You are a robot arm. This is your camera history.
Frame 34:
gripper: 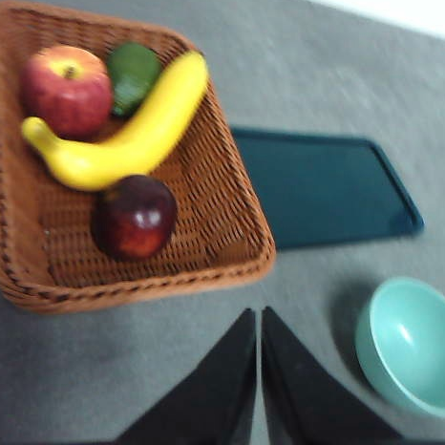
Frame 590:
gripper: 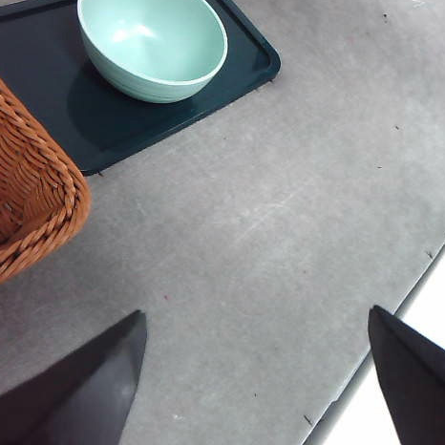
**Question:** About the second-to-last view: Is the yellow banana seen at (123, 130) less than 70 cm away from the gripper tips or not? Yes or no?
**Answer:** Yes

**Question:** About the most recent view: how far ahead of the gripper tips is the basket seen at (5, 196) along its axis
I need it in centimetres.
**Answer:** 17.6 cm along the approach axis.

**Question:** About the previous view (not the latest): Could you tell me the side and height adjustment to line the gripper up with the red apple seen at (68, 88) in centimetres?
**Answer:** 14.6 cm left and 4.6 cm up.

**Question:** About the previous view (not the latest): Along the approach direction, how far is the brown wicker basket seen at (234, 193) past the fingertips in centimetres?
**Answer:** That'd be 25.6 cm.

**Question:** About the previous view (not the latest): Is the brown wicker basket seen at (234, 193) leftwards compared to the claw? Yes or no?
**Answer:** Yes

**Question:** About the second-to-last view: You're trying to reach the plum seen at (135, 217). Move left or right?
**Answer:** The answer is left.

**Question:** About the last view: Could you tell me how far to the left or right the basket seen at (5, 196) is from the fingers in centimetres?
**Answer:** Roughly 17.3 cm left for the basket seen at (5, 196).

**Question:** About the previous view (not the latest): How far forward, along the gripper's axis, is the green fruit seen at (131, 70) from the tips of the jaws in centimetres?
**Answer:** About 30.7 cm along the axis.

